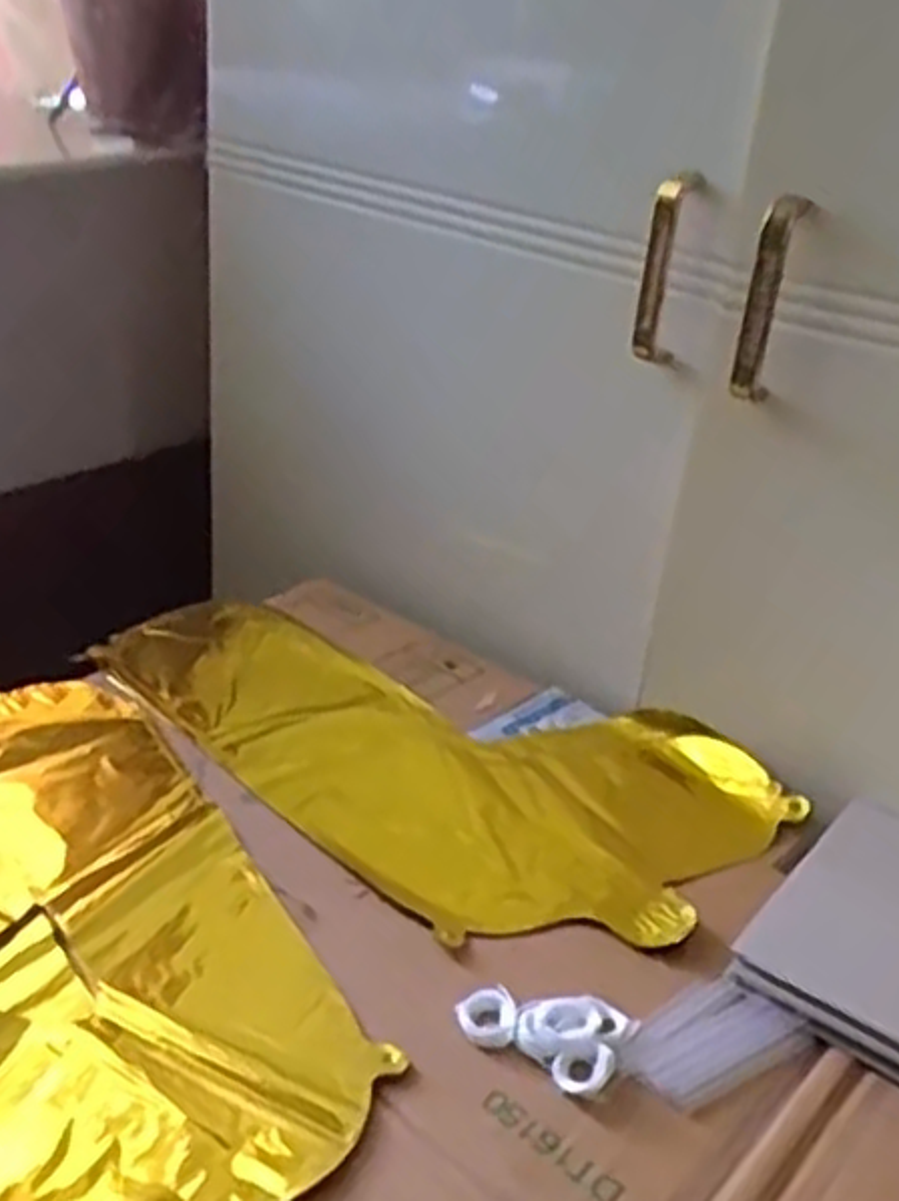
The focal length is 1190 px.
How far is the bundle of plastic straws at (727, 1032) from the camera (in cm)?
53.6
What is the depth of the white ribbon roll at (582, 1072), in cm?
49.8
